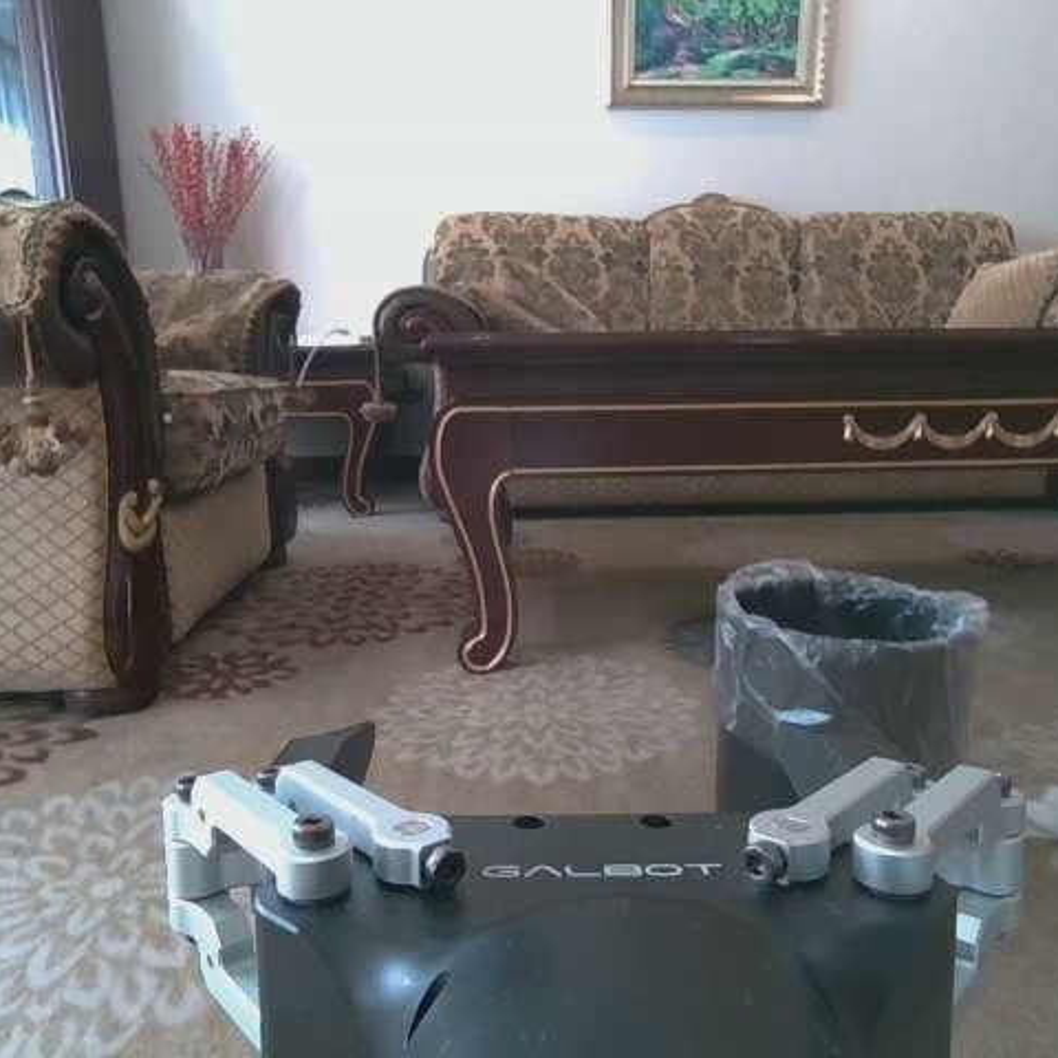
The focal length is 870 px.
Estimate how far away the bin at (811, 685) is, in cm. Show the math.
True size ~ 20.4 cm
Edge pixels: (715, 685), (968, 685)
Size in pixels = 968 - 715 = 253 px
Depth = focal length * true size / size in pixels = 870 * 20.4 / 253 = 70.2 cm
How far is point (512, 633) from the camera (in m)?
1.335
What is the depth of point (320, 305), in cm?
324.0
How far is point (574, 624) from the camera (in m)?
1.571
